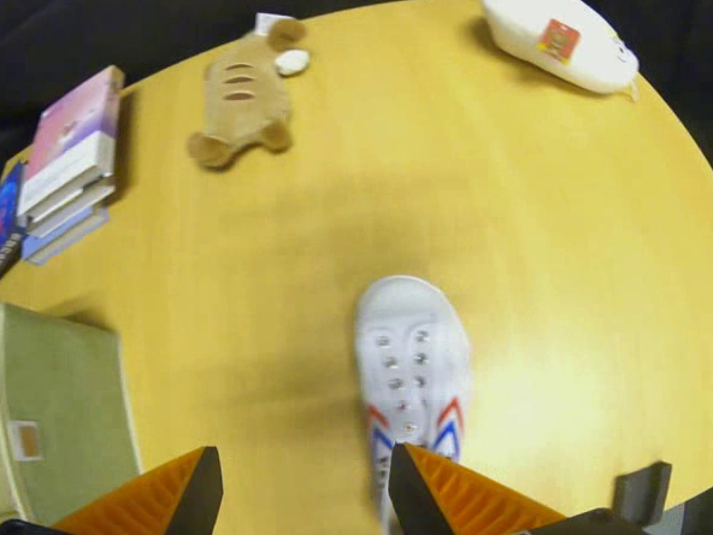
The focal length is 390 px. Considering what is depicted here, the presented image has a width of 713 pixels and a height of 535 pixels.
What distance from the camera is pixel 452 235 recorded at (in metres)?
0.345

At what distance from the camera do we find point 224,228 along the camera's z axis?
0.412 m

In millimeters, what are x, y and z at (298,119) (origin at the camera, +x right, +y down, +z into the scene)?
(-64, -204, 441)

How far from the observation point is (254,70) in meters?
0.412

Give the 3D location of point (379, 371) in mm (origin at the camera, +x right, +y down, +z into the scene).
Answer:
(19, 88, 283)

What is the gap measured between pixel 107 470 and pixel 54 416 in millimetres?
92

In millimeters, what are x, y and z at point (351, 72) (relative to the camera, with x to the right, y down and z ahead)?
(1, -284, 448)

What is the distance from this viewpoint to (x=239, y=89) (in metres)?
0.394

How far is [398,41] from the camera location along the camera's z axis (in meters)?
0.451

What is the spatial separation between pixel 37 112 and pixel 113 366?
28.06 inches

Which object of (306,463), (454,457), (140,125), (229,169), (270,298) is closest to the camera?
(454,457)

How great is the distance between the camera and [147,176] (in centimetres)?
47.2

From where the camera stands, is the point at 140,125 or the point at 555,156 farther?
the point at 140,125

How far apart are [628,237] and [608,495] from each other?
0.263m

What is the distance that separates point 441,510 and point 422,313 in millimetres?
207

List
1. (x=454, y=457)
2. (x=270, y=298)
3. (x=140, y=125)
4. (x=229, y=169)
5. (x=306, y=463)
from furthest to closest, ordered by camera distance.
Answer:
(x=140, y=125) → (x=229, y=169) → (x=270, y=298) → (x=306, y=463) → (x=454, y=457)

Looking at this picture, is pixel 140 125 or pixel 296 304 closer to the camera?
pixel 296 304

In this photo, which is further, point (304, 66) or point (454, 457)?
point (304, 66)

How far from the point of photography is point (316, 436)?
31.3 centimetres

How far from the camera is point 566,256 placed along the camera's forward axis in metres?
0.314

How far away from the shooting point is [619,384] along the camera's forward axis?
0.267 metres

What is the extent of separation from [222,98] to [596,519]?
48.6cm

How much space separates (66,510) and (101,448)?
92 millimetres
